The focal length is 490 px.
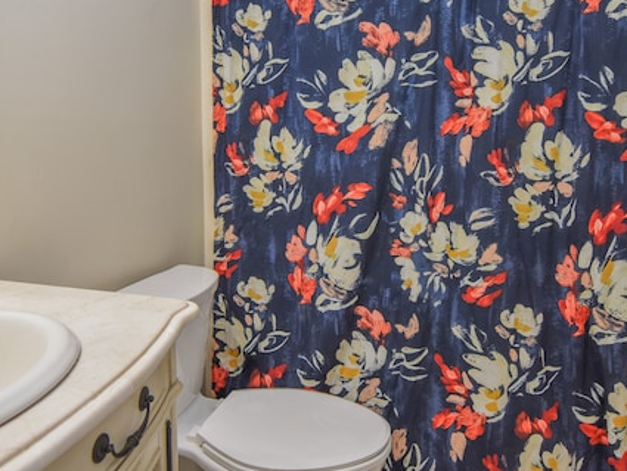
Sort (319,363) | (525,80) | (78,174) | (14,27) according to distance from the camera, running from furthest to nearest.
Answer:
1. (319,363)
2. (525,80)
3. (78,174)
4. (14,27)

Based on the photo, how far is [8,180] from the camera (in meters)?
0.99

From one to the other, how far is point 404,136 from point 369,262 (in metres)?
0.41

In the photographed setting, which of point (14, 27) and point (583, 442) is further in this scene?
point (583, 442)

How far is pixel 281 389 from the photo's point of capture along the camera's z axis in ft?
5.10

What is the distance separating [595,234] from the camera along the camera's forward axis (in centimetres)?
139

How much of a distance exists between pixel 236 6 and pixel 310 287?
3.12ft

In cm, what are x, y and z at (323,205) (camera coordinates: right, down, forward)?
(4, -10, 158)

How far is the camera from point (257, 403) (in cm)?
145

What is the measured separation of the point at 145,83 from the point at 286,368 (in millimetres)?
1009

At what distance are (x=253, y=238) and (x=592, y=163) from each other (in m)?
1.07

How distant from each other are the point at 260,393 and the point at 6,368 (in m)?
0.88

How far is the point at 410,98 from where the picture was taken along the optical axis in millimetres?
1465

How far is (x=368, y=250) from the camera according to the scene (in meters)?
1.57

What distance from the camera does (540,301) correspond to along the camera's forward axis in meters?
1.45

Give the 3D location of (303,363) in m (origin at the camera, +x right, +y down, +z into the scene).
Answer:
(-0.03, 0.43, 1.67)

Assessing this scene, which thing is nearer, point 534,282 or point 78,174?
point 78,174

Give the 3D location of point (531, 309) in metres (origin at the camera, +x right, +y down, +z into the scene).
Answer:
(0.66, 0.22, 1.46)

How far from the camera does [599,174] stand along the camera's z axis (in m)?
1.36

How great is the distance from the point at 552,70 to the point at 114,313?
1.29 meters

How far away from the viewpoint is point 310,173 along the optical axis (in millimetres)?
1574

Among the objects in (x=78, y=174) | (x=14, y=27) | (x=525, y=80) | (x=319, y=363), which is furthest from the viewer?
(x=319, y=363)

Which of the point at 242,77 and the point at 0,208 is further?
the point at 242,77
